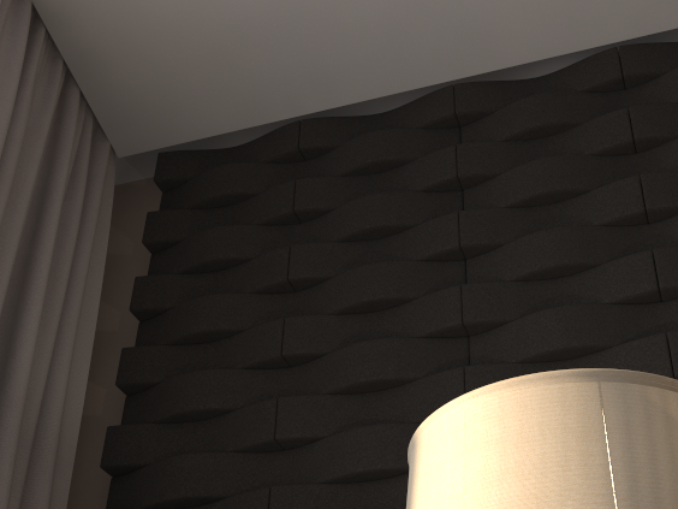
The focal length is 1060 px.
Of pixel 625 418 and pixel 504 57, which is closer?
pixel 625 418

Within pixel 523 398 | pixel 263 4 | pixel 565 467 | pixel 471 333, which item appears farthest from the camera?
pixel 263 4

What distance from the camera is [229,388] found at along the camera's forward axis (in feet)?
7.47

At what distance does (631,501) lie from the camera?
3.59 feet

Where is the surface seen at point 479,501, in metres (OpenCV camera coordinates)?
(0.15, 0.27, 1.16)

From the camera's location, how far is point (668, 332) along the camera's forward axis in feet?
6.41

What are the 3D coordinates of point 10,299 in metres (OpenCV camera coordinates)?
(-0.68, 0.09, 2.28)

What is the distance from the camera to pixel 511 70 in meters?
2.65

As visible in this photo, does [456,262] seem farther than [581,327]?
Yes

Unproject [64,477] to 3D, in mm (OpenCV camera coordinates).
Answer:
(-577, 471, 2283)

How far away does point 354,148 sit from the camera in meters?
2.56

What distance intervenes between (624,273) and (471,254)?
35 cm

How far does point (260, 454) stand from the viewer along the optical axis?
7.15ft

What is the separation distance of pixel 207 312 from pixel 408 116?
2.24 feet

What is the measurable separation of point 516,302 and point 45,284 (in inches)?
38.6

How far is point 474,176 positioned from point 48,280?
3.20 ft

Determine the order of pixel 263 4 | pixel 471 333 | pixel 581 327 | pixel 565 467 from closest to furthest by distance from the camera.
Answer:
pixel 565 467 < pixel 581 327 < pixel 471 333 < pixel 263 4

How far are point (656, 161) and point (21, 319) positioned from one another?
4.49 ft

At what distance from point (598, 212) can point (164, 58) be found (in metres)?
1.09

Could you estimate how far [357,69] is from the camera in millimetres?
2551

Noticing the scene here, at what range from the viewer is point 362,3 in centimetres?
239

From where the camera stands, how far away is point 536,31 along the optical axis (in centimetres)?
243

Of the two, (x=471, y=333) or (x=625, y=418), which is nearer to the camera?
(x=625, y=418)
